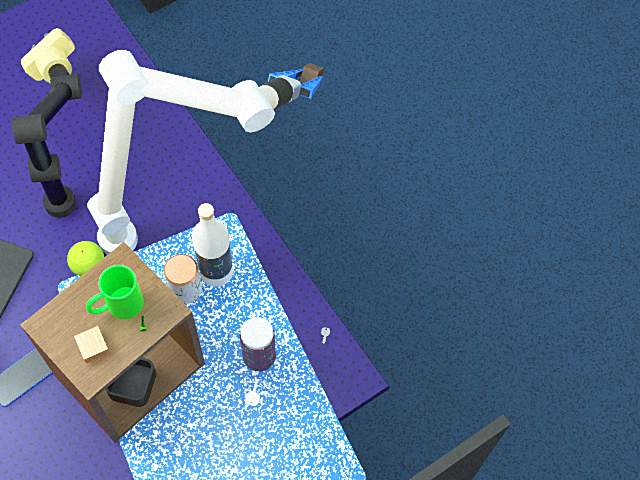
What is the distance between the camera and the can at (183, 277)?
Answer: About 7.2ft.
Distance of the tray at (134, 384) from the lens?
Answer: Estimated at 7.2ft.
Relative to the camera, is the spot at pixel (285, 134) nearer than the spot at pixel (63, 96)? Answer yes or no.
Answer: no
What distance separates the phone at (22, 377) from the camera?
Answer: I'd estimate 7.2ft.
